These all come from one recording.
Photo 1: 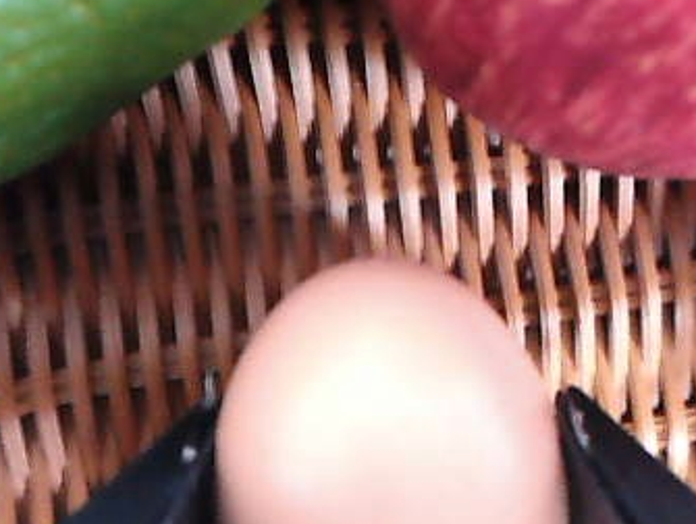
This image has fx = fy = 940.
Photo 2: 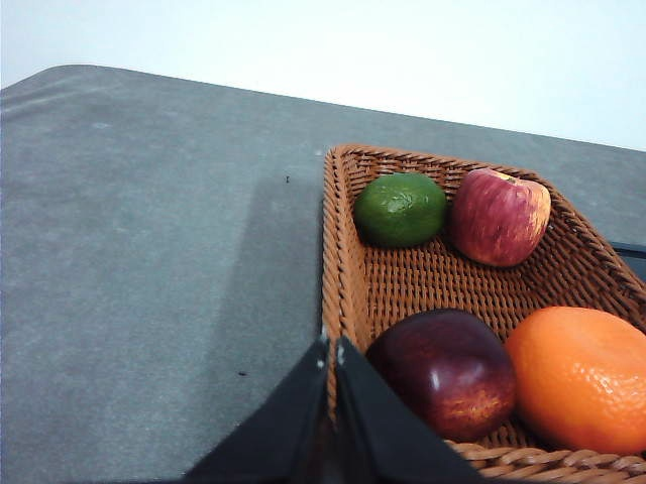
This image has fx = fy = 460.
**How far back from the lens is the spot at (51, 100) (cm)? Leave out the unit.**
54.0

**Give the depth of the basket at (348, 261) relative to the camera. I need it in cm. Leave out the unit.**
25.0

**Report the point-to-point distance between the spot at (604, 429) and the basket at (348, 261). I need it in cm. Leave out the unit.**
13.9

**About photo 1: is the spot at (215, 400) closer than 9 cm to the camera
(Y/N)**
N

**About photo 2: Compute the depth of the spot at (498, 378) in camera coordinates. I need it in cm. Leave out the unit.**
19.6

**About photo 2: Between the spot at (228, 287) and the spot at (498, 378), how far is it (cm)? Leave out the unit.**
18.8

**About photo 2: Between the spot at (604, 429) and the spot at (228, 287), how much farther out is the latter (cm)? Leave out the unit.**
11.8

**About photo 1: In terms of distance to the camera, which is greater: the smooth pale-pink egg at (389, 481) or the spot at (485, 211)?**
spot at (485, 211)

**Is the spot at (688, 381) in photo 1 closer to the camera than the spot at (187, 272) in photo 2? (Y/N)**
Y

